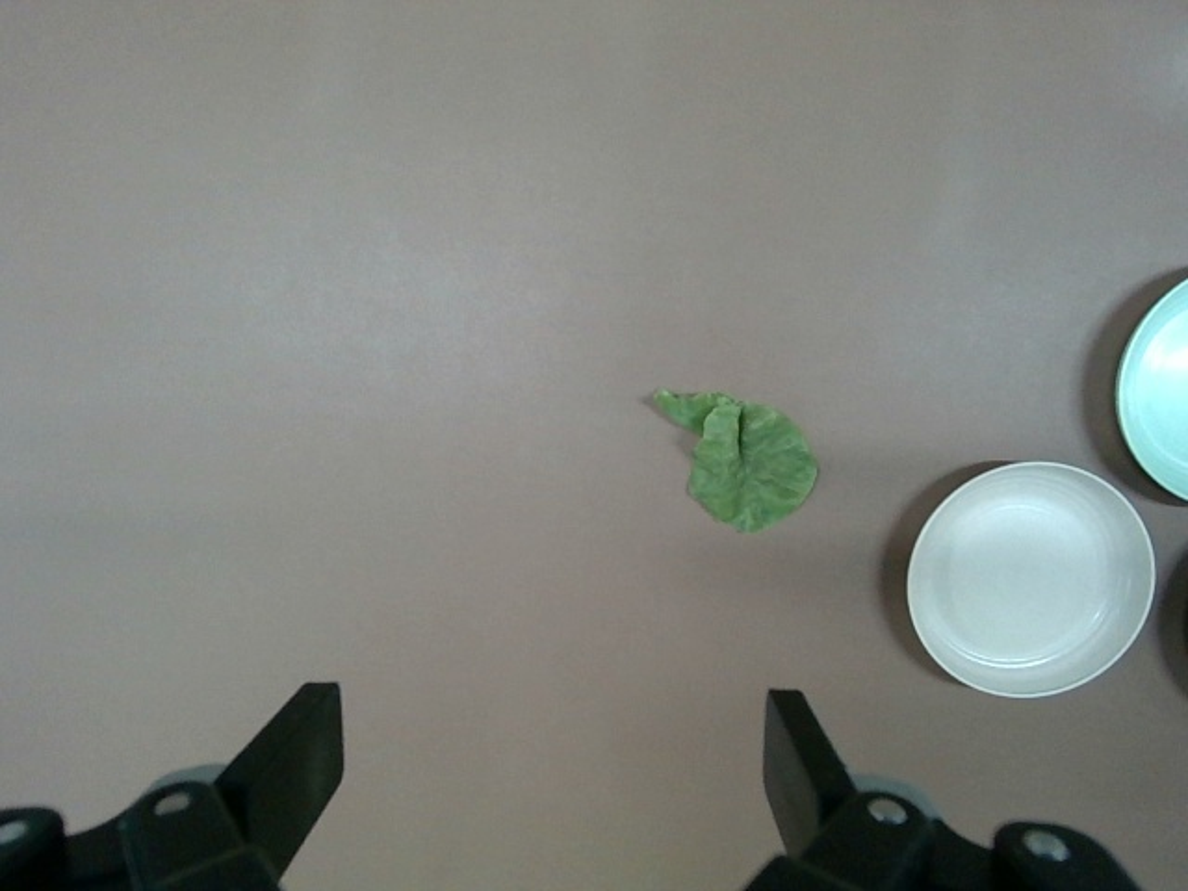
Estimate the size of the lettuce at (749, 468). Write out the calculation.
Real size ≈ 12.0 cm
Edges: (721, 394), (771, 526)
Apparent size = √((771 − 721)² + (526 − 394)²) = 141 px
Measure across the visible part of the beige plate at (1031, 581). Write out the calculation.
Real size ≈ 19.8 cm
Edges: (1031, 463), (1031, 697)
Apparent size = 697 − 463 = 234 px
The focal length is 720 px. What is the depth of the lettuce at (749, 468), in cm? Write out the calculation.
Distance = focal length × real size / apparent size = 720 × 12.0 / 141 = 61.3 cm
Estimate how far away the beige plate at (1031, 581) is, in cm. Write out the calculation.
Distance = focal length × real size / apparent size = 720 × 19.8 / 234 = 60.9 cm
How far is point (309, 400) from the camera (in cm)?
61.6
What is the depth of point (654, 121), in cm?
58.0
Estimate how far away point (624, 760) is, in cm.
64.0
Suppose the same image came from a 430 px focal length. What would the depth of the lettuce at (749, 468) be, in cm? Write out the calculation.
Distance = focal length × real size / apparent size = 430 × 12.0 / 141 = 36.6 cm
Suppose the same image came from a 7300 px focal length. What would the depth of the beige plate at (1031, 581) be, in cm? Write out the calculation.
Distance = focal length × real size / apparent size = 7300 × 19.8 / 234 = 617.7 cm
